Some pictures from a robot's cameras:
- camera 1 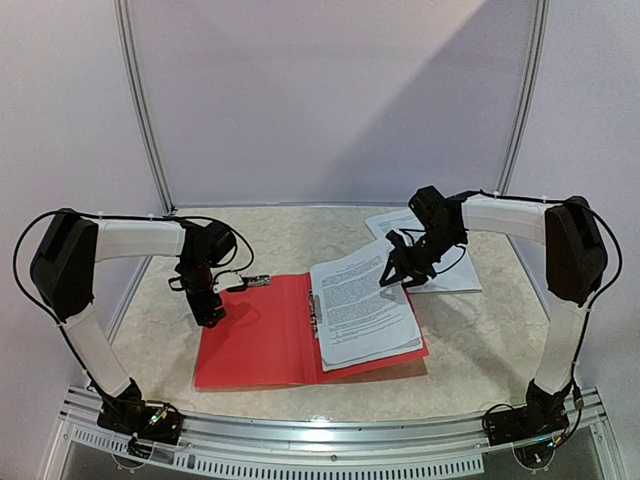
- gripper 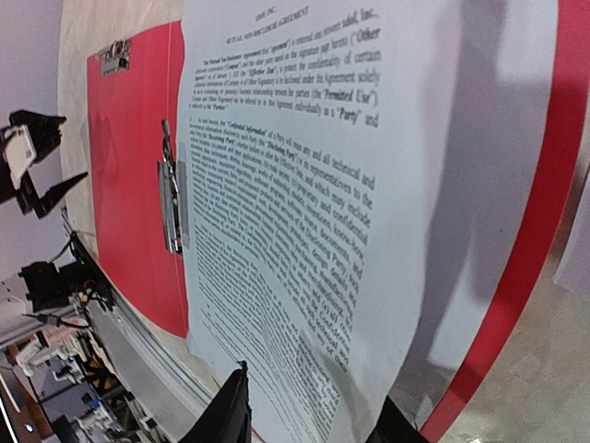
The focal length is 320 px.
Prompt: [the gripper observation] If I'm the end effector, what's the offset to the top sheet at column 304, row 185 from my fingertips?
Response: 0.1 inches to the right, 1.9 inches up and 2.2 inches forward

